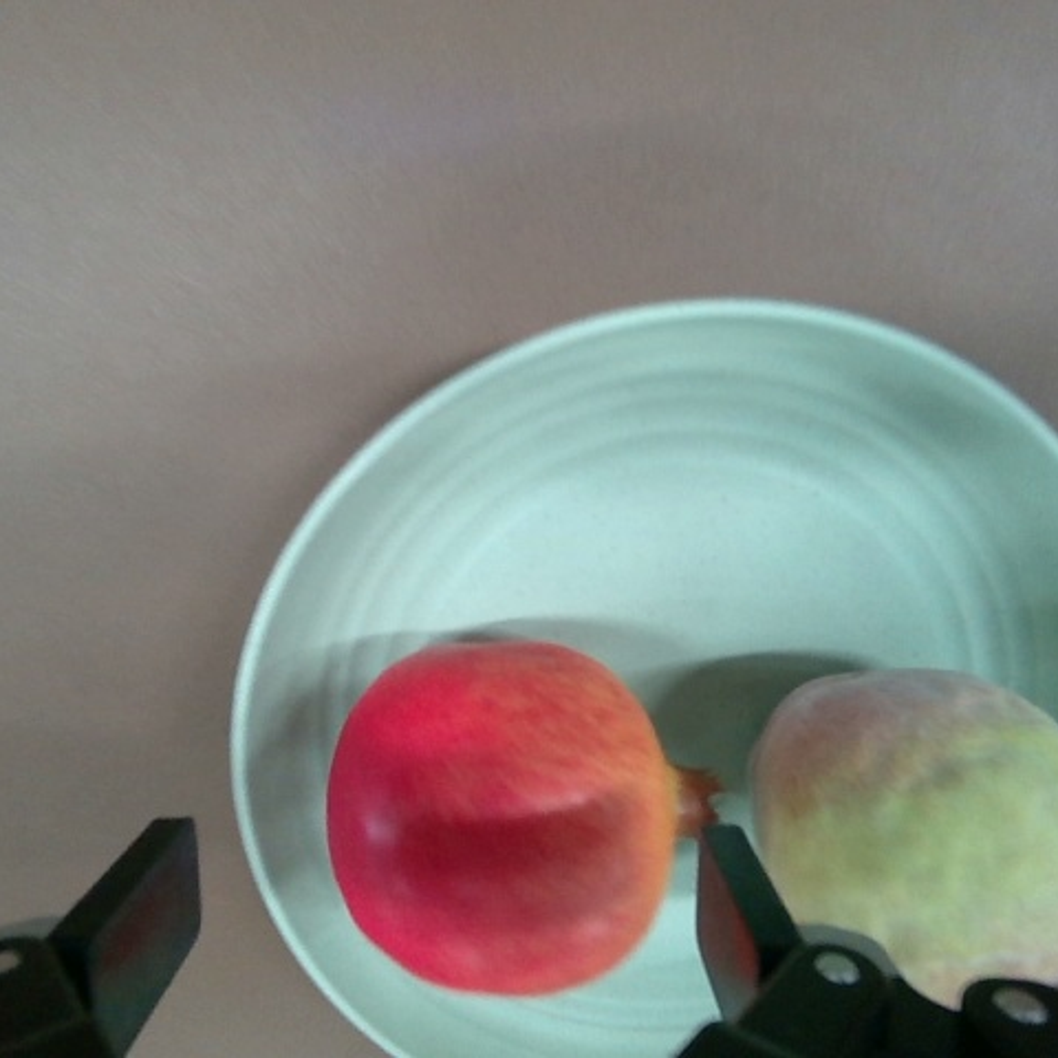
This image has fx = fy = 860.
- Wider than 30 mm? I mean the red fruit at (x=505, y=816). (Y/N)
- Y
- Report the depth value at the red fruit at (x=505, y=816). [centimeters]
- The red fruit at (x=505, y=816) sits 16.2 cm from the camera.
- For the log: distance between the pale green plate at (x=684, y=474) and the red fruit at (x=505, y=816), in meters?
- The Euclidean distance from the pale green plate at (x=684, y=474) to the red fruit at (x=505, y=816) measures 0.098 m.
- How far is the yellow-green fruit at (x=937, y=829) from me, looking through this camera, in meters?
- Looking through the camera, the yellow-green fruit at (x=937, y=829) is about 0.151 m away.
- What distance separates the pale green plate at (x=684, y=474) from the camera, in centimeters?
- In this image, the depth of the pale green plate at (x=684, y=474) is roughly 21.5 cm.
